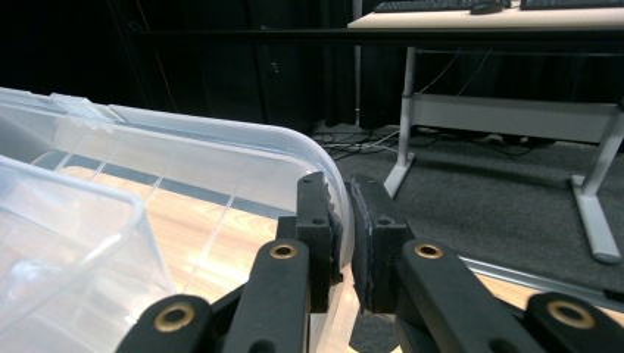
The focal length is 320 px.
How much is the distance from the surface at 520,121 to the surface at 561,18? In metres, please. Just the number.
0.62
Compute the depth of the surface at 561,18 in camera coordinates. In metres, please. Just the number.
0.81
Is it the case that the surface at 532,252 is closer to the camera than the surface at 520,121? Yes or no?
yes
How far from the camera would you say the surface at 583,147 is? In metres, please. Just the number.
1.64
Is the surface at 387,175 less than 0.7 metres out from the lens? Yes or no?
no
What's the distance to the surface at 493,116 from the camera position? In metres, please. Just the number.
1.39
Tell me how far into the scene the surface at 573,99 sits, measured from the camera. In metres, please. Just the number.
1.50
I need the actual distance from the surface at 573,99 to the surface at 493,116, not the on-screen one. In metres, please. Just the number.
0.47
